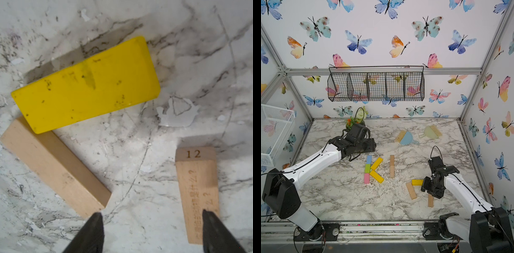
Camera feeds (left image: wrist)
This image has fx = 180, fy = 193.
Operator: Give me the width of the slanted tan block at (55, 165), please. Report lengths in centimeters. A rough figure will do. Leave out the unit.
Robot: 3
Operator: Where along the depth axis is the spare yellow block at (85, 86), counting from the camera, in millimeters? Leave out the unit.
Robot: 98
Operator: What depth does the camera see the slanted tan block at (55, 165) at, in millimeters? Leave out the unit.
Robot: 132
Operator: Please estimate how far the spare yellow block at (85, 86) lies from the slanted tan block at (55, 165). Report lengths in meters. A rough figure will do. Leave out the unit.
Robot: 0.07
